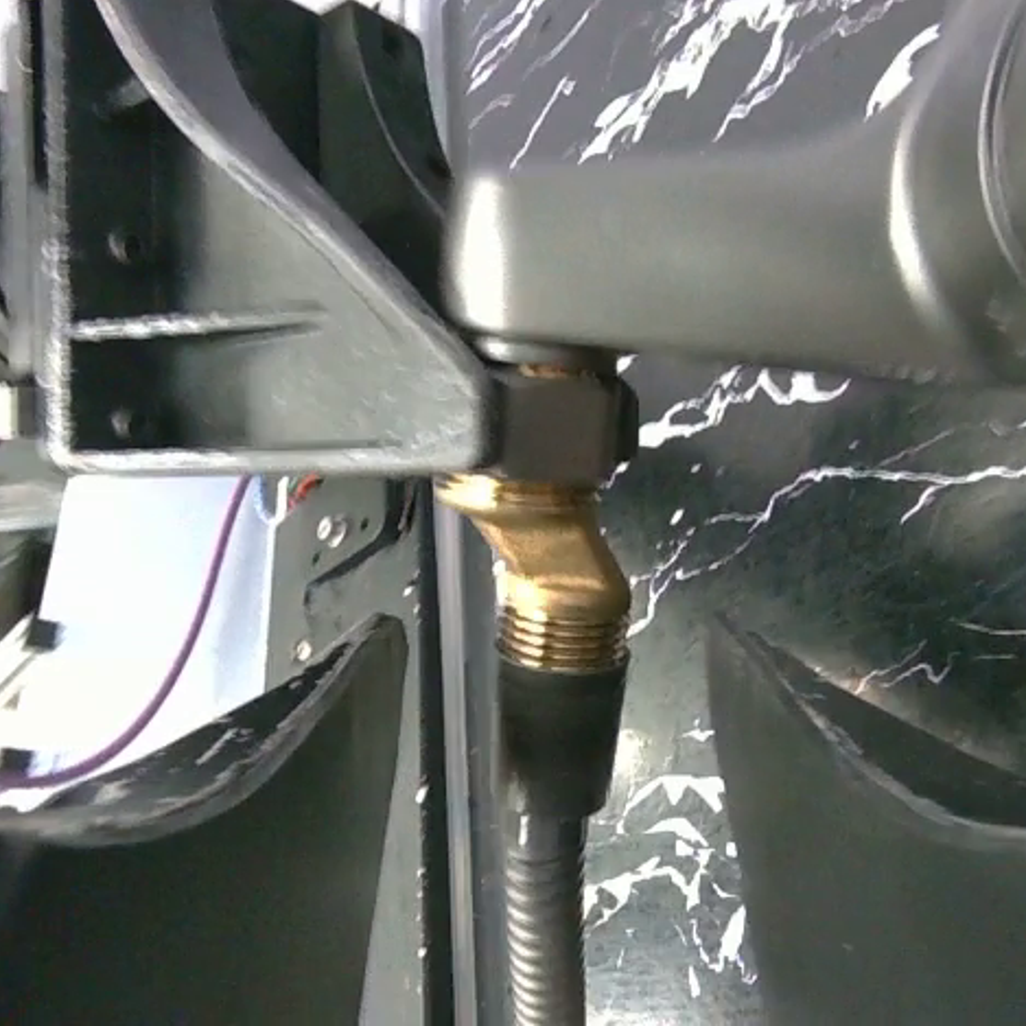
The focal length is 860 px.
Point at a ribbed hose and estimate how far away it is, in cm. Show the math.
Position in the image: (543, 878)
Opposite edges: (508, 920), (580, 920)
Span in the image = 580 - 508 = 72 px
Real span ~ 1.2 cm
Depth = focal length * real span / span in the image = 860 * 1.2 / 72 = 14.3 cm
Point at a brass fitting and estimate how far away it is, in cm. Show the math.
Position in the image: (563, 589)
Opposite edges: (513, 481), (577, 670)
Span in the image = sqrt((577 - 513)**2 + (670 - 481)**2) = 200 px
Real span ~ 3.0 cm
Depth = focal length * real span / span in the image = 860 * 3.0 / 200 = 12.9 cm
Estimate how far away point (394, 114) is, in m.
0.178
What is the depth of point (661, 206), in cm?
10.6
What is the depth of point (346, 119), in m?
0.174
